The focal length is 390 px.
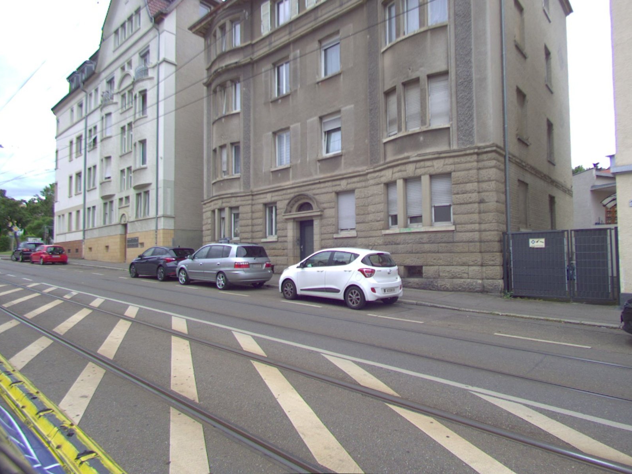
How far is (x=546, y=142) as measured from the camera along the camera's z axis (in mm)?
16182

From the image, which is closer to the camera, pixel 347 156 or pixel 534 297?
pixel 534 297

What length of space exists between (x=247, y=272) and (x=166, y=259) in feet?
16.7

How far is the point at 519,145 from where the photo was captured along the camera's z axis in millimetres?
13276

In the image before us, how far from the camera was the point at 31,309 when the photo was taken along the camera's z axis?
9.14m

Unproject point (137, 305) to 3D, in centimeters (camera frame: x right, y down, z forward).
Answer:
(-426, 160, 965)

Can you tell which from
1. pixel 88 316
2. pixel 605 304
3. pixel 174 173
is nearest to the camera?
pixel 88 316

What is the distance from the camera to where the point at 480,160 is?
1175 cm

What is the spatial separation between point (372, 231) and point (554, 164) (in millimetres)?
9381

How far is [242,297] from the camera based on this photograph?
1201 centimetres

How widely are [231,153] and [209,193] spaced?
2.74 metres

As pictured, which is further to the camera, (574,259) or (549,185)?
(549,185)

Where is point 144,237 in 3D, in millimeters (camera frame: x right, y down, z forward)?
(-11282, 45, 26477)

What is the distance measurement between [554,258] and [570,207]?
11.0 meters

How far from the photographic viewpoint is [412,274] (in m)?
13.1

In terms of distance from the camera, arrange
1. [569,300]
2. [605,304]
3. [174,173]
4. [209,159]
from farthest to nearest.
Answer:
[174,173] → [209,159] → [569,300] → [605,304]

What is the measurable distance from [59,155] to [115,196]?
15.8 m

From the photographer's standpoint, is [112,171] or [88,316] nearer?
[88,316]

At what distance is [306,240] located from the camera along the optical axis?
17.4 meters

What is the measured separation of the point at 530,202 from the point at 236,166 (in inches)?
545

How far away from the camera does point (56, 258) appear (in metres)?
30.4

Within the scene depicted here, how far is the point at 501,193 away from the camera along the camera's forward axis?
1159 centimetres

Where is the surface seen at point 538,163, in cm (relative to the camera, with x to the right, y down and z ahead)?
(868, -277, 1501)
